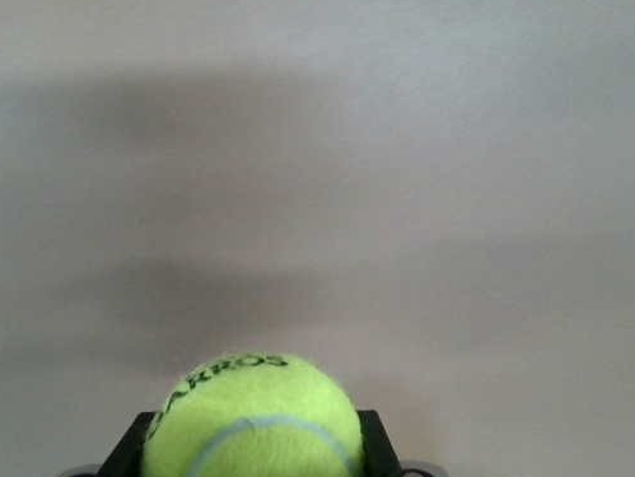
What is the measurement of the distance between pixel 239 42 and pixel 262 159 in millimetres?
53

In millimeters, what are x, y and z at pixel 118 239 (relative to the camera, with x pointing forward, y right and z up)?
(244, -100, -1)

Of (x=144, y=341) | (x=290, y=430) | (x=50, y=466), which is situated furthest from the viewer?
(x=50, y=466)

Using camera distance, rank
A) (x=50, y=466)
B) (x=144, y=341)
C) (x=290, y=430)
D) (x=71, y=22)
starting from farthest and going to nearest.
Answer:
(x=50, y=466) > (x=144, y=341) > (x=71, y=22) > (x=290, y=430)

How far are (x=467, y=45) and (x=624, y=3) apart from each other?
0.070 m

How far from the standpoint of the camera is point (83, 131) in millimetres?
227

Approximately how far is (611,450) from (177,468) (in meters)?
0.290

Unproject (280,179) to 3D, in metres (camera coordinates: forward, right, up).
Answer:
(0.240, -0.018, 0.028)

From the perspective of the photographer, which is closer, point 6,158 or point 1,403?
point 6,158

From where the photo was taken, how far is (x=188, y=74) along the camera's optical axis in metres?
0.222

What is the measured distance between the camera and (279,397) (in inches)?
5.10

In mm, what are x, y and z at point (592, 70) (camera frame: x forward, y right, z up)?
(234, 126, 77)

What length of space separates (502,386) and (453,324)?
0.051 m

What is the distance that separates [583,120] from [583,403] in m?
0.163

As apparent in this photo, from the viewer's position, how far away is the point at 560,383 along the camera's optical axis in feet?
0.936

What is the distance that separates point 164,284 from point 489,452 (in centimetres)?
21.6

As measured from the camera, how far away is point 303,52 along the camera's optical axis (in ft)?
0.732

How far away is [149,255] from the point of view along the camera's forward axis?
0.247 metres

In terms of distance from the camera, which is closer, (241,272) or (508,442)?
(241,272)

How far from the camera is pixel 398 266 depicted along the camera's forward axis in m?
0.257

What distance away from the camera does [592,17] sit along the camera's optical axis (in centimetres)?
22.7

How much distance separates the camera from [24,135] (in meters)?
0.225

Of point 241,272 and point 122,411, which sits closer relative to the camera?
point 241,272
